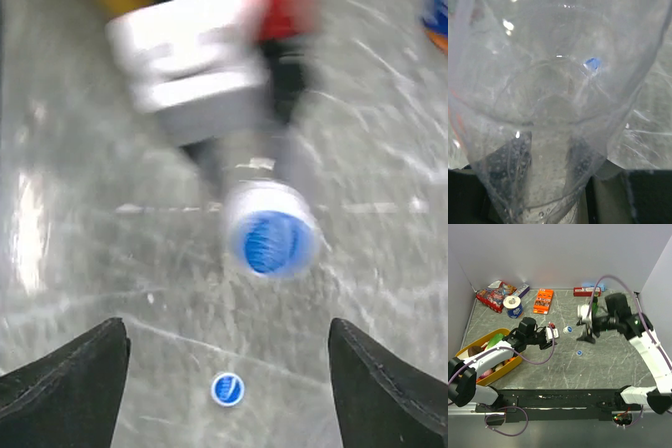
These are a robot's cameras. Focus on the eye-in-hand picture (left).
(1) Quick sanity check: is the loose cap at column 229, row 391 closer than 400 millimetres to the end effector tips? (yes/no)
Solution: yes
